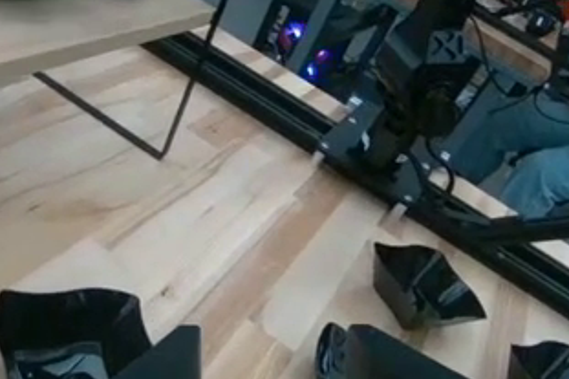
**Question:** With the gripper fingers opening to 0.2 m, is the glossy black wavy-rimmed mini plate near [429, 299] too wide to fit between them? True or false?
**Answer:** False.

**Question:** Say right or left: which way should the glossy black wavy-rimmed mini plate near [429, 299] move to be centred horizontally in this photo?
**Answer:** Left.

